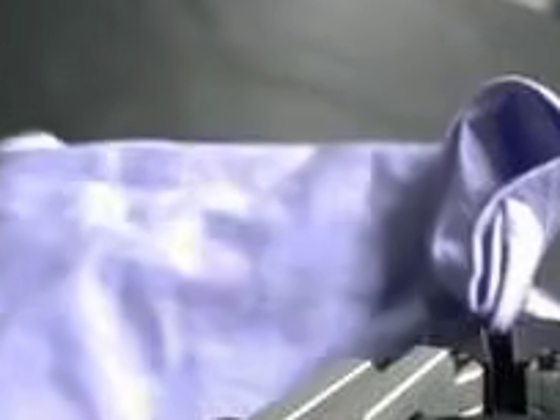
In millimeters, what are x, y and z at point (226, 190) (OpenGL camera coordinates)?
(-17, 7, -325)

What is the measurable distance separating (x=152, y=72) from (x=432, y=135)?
141 millimetres

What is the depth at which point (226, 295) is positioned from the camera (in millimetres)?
302

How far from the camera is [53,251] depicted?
0.986ft

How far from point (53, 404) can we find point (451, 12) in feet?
1.316

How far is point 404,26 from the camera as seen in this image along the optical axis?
0.539 metres

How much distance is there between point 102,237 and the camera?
1.009 ft

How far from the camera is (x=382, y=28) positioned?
1.731ft

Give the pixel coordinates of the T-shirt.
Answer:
(511,188)

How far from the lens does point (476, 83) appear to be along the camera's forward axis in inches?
20.39

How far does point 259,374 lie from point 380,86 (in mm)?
226

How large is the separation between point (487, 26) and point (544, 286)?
0.242 meters

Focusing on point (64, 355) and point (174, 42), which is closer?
point (64, 355)

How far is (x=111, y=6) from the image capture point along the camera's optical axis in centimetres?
44.8

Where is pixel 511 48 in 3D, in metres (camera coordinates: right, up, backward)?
(0.151, 0.105, -0.570)

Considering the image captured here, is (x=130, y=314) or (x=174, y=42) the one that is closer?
(x=130, y=314)

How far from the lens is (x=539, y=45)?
1.939 ft
